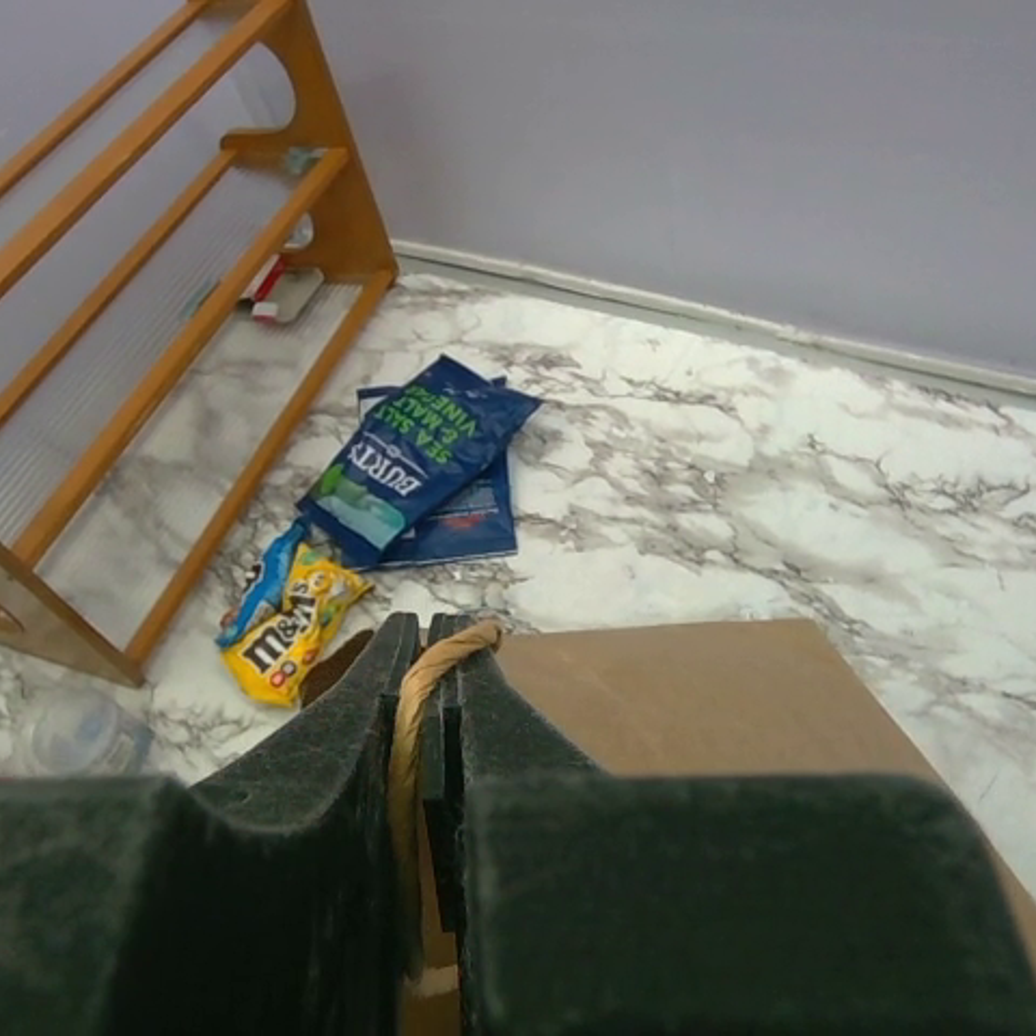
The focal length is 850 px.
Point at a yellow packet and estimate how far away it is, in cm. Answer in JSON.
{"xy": [273, 659], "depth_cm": 60.1}
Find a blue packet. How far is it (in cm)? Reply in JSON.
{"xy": [441, 430], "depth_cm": 67.8}
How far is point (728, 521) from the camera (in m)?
0.613
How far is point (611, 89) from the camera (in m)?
0.656
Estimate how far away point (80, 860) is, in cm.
3.2
